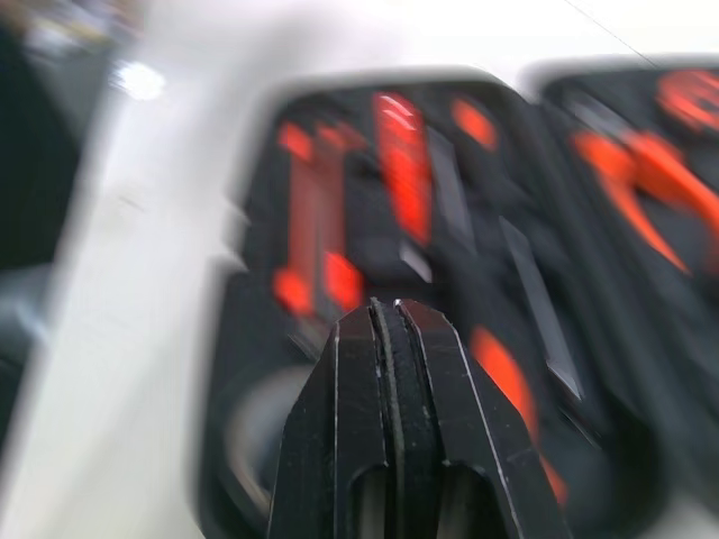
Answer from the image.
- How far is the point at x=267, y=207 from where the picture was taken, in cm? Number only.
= 21.1
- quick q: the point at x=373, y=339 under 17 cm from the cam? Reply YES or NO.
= YES
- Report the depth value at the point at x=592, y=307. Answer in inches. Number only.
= 6.1
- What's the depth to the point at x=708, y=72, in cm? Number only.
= 23.4
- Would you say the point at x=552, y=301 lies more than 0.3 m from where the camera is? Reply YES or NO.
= NO
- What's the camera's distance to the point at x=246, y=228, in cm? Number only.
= 19.9
